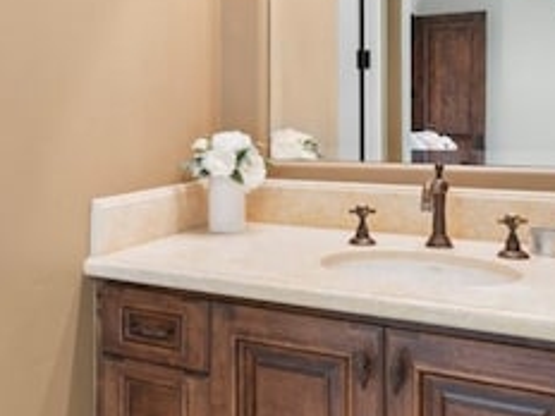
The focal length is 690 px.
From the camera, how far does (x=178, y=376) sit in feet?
5.08

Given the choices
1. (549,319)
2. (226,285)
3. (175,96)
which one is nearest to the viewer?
(549,319)

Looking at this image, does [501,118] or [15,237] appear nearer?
[15,237]

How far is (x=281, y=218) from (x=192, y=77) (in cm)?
49

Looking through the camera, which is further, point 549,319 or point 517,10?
point 517,10

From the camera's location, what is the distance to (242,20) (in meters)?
2.05

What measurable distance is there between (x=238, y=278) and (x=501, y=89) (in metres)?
0.94

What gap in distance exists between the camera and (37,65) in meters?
1.40

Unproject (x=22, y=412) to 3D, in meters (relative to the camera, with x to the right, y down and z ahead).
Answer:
(-0.54, 0.41, 1.48)

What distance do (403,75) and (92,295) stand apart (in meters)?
1.06

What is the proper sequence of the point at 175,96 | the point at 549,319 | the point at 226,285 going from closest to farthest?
1. the point at 549,319
2. the point at 226,285
3. the point at 175,96

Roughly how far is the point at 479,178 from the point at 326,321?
726mm

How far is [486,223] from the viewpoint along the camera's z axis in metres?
1.87

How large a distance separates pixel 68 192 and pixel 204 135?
0.61 meters

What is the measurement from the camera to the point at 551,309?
4.18 feet

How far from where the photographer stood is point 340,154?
2069 millimetres

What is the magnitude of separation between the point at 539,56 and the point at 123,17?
3.62 feet

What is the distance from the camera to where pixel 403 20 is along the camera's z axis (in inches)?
79.0

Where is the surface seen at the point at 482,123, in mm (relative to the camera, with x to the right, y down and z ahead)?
(544, -242, 1921)

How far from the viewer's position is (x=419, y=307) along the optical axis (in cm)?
131

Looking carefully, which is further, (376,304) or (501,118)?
(501,118)

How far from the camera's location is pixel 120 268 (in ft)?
5.11

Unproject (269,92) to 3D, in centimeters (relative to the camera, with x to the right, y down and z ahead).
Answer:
(-3, -36, 208)
